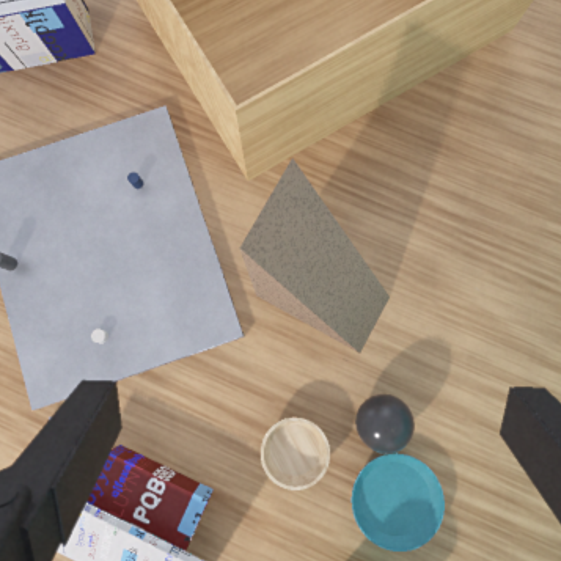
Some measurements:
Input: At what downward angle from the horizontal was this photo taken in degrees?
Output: 80
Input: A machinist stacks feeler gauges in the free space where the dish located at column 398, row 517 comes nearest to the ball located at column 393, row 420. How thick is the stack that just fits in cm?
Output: 0.5
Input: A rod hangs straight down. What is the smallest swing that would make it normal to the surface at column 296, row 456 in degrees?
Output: 0
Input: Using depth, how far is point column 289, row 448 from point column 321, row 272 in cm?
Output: 15.3
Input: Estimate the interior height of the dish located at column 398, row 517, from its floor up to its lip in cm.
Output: 0.9
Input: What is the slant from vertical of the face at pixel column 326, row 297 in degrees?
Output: 30
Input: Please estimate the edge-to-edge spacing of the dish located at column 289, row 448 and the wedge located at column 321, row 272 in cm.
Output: 6.5
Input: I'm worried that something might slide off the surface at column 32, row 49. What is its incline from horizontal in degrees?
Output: 90
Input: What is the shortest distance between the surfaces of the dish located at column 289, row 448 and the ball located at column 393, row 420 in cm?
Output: 2.3
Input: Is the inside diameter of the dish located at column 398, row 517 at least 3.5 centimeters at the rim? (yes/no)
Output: Yes.
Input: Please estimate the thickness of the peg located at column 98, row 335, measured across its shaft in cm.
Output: 1.1
